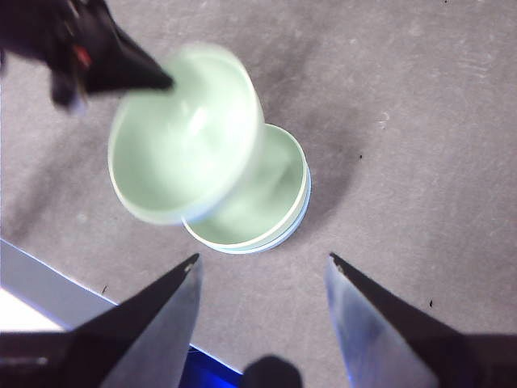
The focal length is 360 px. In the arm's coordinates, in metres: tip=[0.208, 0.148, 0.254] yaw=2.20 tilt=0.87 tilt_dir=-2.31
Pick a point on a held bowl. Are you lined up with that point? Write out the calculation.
Held bowl: pixel (182, 137)
Where the gripper would land if lowered vertically: (319, 336)
Gap right in the image ≈ -0.104 m
Gap up in the image ≈ 0.155 m
Image right, in the arm's axes = (cos(yaw), sin(yaw)) = (cos(2.20), sin(2.20)) = (-0.589, 0.808)
Image up, in the arm's axes = (-sin(yaw), cos(yaw)) = (-0.808, -0.589)
Move = gap right * image right + gap up * image up = -0.104 * (-0.589, 0.808) + 0.155 * (-0.808, -0.589) = (-0.064, -0.175) m
Target = tip + move = (0.208, 0.148) + (-0.064, -0.175) = (0.144, -0.027) m
Distance to move = sqrt((-0.064)^2 + (-0.175)^2) = 0.186 m
Lined up (within 0.02 m)? 0.186 >= 0.02, so no
